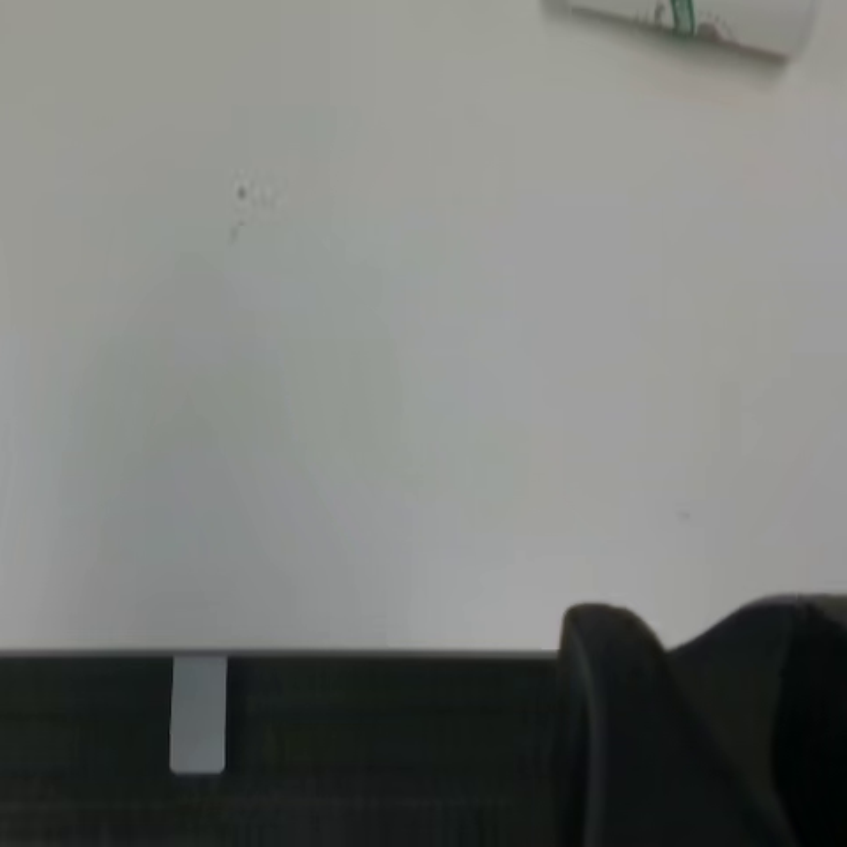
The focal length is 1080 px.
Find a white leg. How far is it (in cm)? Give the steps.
Location: (200, 674)
Edge pixels: (172, 714), (225, 716)
Size in pixels = √((225 - 172)² + (716 - 714)²) = 53 px
Physical size ≈ 6.3 cm
Distance = focal length · physical size / size in pixels = 1080 · 6.3 / 53 = 128.4 cm
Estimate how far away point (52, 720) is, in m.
1.32
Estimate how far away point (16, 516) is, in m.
0.49
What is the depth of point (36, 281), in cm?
53.9
